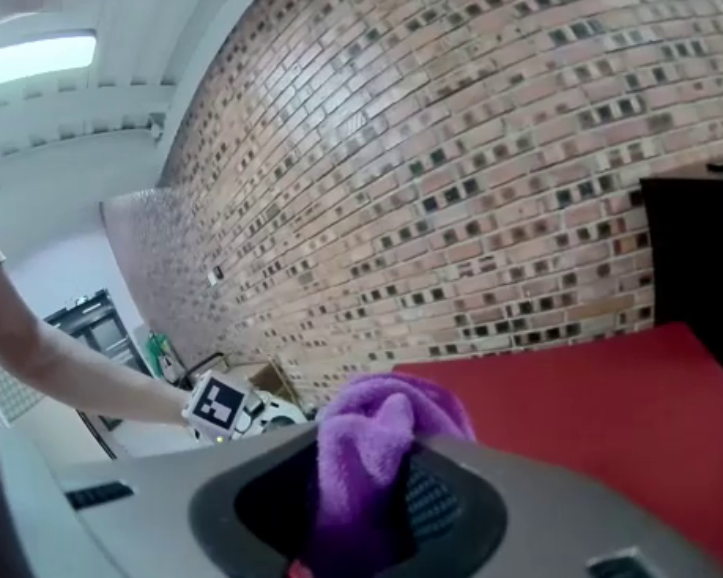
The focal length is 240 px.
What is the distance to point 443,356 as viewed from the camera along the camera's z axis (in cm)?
92.3

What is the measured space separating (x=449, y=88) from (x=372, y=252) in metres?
0.606

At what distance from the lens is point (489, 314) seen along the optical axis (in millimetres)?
767

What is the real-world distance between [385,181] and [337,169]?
0.650 ft

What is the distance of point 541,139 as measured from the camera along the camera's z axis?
50.1 centimetres

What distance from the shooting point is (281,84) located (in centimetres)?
78.6

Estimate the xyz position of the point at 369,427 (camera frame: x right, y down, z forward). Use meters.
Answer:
(0.003, 0.056, 0.087)

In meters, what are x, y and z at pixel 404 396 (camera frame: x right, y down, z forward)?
(0.019, 0.048, 0.099)

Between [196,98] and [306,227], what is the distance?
1180mm

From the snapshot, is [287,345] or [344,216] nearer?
[344,216]

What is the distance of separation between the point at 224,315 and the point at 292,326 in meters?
0.843

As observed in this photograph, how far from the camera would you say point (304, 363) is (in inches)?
56.39

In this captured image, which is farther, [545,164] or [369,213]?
[369,213]

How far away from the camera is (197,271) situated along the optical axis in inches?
68.87

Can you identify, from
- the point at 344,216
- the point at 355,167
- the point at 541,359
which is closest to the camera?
the point at 541,359

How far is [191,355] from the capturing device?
2.990 m

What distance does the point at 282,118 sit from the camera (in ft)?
2.789

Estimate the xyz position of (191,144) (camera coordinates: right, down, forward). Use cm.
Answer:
(-109.6, -95.7, 120.6)

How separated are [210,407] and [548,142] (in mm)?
921

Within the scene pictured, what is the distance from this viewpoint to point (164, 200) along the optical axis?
5.470 feet

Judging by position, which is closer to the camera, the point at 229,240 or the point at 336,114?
the point at 336,114

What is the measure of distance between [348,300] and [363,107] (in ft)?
2.486

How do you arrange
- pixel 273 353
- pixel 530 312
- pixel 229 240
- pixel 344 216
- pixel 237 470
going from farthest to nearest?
pixel 273 353, pixel 229 240, pixel 344 216, pixel 530 312, pixel 237 470
